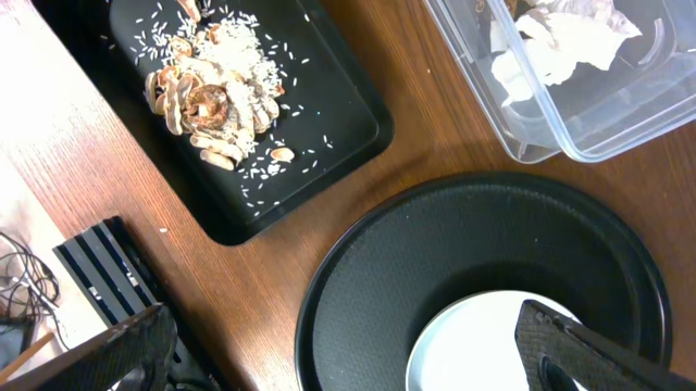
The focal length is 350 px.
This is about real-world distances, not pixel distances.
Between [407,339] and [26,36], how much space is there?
0.458 m

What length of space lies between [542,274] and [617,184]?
112 mm

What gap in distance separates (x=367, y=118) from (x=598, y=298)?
0.956 feet

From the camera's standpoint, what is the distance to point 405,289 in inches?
13.87

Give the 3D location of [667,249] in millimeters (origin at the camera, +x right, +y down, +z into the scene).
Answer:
(315, 52, 346)

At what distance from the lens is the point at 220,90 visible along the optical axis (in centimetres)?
31.0

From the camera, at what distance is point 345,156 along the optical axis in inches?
13.02

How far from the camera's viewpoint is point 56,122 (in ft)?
1.081

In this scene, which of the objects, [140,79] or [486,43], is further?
[140,79]

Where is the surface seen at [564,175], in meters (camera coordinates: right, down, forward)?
(0.206, -0.020, 0.335)

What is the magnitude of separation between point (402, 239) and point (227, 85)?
215mm

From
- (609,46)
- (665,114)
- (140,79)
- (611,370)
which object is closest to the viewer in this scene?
(611,370)

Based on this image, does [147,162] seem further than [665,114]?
Yes

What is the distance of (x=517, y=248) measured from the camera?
1.128 feet

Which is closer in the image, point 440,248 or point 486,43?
point 486,43

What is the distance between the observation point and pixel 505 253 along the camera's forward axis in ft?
1.132

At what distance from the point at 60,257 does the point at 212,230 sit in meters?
0.159

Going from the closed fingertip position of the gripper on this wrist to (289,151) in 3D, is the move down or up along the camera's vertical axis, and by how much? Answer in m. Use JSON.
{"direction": "up", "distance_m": 0.076}

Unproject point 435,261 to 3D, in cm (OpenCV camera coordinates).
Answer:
(8.5, 6.4, 34.7)

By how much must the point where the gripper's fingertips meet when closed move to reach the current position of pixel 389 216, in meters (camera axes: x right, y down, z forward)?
(0.040, -0.015, 0.243)

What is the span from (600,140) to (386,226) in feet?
0.599

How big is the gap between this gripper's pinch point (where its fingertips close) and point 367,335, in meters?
0.286

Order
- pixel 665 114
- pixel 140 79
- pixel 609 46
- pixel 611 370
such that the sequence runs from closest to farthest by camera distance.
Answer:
pixel 611 370 < pixel 665 114 < pixel 609 46 < pixel 140 79

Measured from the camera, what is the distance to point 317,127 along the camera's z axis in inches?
12.86

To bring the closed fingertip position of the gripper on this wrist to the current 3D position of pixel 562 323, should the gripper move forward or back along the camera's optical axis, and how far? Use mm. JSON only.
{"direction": "back", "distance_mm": 18}

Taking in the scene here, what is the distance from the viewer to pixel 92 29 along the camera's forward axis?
31.2 centimetres

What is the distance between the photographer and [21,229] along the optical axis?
1123 mm
